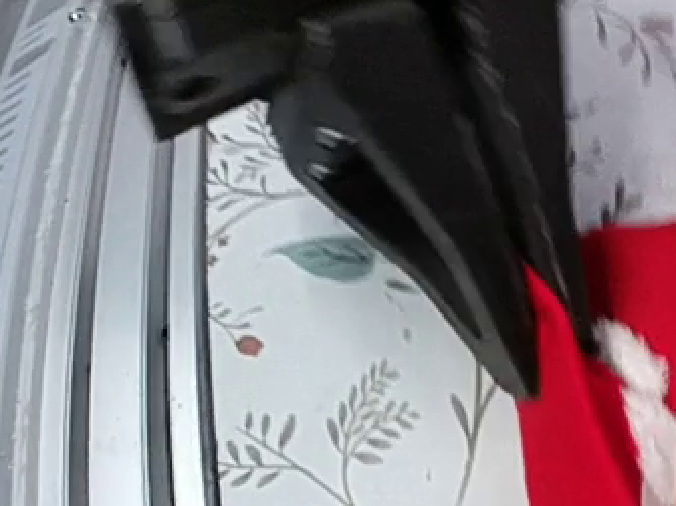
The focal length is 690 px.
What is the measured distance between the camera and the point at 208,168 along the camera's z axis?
0.750ft

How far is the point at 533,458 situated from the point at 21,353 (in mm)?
172

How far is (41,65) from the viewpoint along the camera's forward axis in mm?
324

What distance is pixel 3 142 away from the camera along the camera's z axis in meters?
0.297

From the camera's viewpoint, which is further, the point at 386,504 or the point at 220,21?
the point at 386,504

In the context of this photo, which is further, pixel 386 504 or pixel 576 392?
pixel 386 504

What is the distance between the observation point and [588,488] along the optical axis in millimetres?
108

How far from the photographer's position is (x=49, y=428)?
0.194 metres

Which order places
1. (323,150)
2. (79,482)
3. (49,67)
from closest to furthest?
(323,150)
(79,482)
(49,67)

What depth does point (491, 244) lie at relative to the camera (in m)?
0.117

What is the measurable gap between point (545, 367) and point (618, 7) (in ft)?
0.462

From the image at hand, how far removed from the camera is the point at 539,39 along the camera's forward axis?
0.373 ft

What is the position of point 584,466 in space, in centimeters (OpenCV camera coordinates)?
(4.2, 3.7, 11.0)

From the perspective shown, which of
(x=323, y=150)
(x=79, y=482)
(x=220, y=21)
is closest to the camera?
(x=220, y=21)

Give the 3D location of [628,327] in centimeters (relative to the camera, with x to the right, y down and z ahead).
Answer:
(5.9, 1.5, 13.1)

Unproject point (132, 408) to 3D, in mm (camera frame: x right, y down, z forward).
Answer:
(-59, 43, 186)

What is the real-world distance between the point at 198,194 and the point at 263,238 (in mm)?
36

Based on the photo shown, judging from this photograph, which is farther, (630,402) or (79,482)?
(79,482)

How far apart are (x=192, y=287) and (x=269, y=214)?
0.103 ft

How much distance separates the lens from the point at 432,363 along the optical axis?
15.9 centimetres

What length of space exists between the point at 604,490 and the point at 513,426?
3.9 centimetres

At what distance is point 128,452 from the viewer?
0.179 m
